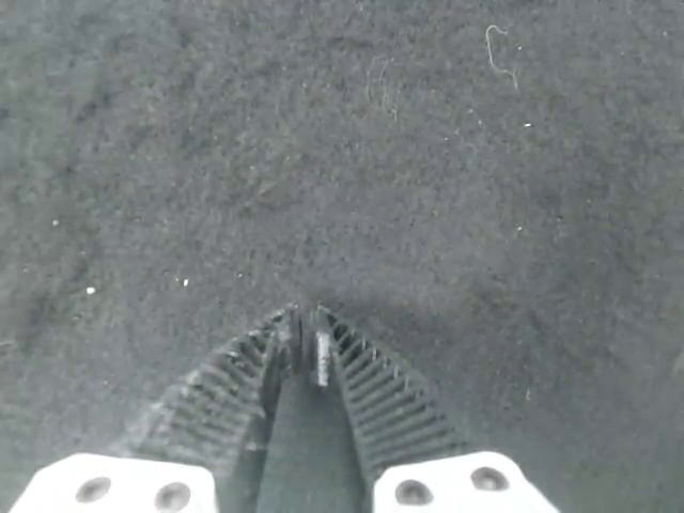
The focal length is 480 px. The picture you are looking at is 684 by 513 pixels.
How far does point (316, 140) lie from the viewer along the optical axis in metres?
0.138

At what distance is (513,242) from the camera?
143 mm

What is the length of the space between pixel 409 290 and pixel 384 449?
0.060 m

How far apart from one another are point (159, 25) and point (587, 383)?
159 millimetres

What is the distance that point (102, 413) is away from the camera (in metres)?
0.129

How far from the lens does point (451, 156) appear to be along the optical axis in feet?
0.469

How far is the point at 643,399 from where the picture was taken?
14.3 centimetres

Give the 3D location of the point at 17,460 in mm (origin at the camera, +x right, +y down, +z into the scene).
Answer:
(-84, 56, 128)

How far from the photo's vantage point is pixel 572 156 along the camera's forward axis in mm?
146

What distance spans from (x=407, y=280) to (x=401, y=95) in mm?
54

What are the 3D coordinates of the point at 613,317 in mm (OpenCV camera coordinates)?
(82, 20, 144)

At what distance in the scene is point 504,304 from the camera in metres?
0.141

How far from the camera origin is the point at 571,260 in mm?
144

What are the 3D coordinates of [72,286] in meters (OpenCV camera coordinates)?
(-0.070, 0.010, 0.130)

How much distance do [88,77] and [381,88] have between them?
8.1 centimetres

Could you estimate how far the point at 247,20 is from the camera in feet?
0.454

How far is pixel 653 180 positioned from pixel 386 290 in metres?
0.090

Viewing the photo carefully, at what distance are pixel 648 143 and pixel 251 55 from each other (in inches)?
4.80
